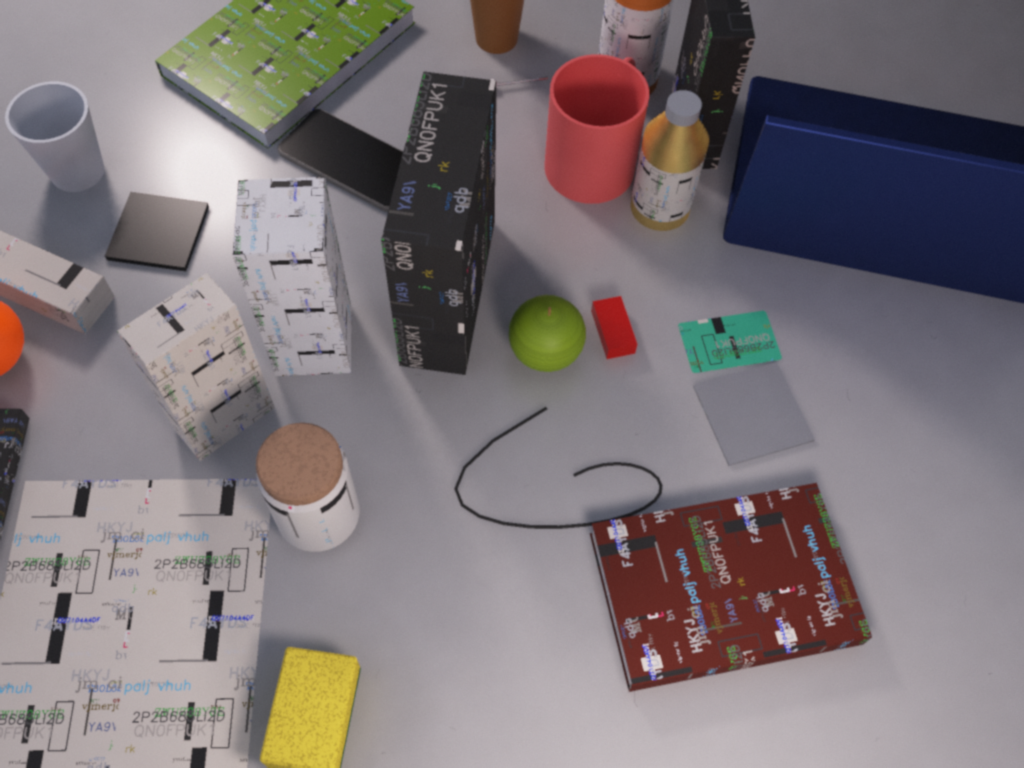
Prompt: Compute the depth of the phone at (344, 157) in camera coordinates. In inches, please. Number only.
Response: 42.3

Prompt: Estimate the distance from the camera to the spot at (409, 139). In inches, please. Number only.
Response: 33.3

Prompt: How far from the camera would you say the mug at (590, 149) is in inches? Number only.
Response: 39.1

